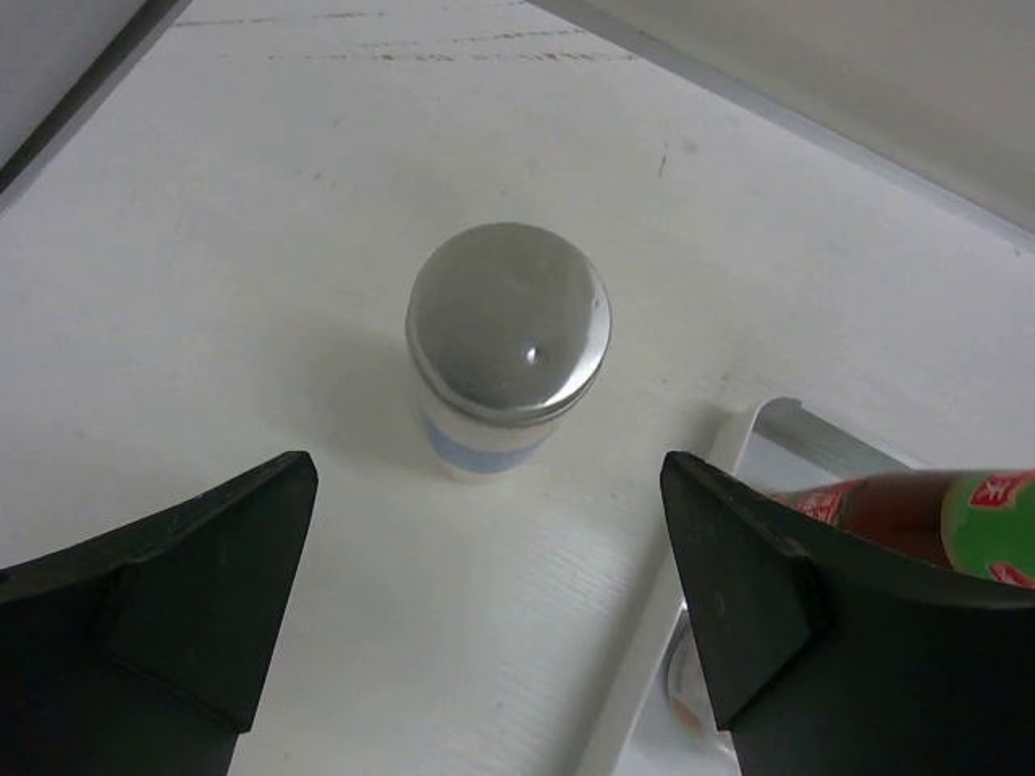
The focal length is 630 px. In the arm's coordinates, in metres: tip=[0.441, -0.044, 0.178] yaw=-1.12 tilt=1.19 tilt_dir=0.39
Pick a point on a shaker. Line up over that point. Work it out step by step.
Shaker: pixel (508, 316)
Spot straight below the gripper: (447, 533)
Error right in the image ≈ 0.007 m
Error up in the image ≈ 0.045 m
Image right, in the arm's axes = (cos(yaw), sin(yaw)) = (cos(-1.12), sin(-1.12)) = (0.436, -0.900)
Image up, in the arm's axes = (-sin(yaw), cos(yaw)) = (0.900, 0.436)
Move = error right × image right + error up × image up = 0.007 × (0.436, -0.900) + 0.045 × (0.900, 0.436) = (0.044, 0.013) m
New position = tip + move = (0.441, -0.044) + (0.044, 0.013) = (0.485, -0.031) m
Distance to move = √(0.044² + 0.013²) = 0.046 m
Lined up before the move (within 0.02 m)? 0.046 ≥ 0.02, so no
